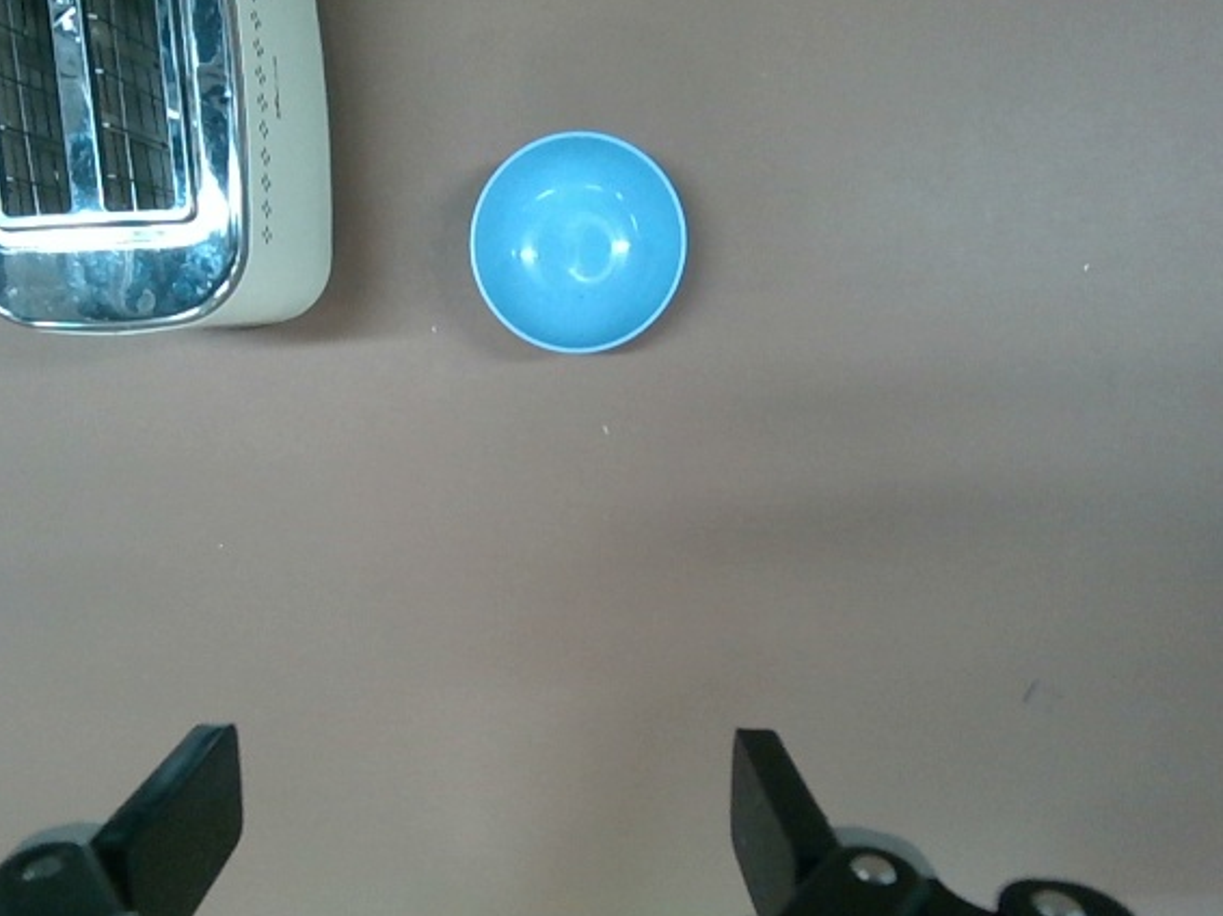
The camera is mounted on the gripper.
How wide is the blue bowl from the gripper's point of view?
5.4 inches

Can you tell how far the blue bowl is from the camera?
21.9 inches

